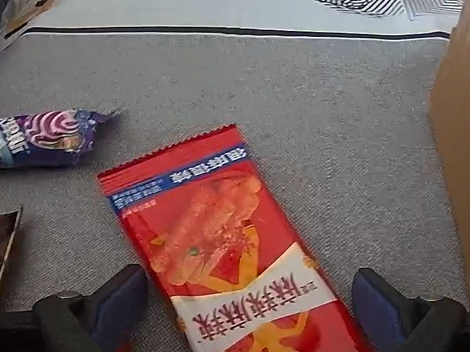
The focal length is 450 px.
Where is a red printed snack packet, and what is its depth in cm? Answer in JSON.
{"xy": [265, 326], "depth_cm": 14.3}
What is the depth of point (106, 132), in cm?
20.5
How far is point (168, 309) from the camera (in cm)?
15.2
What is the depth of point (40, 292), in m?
0.160
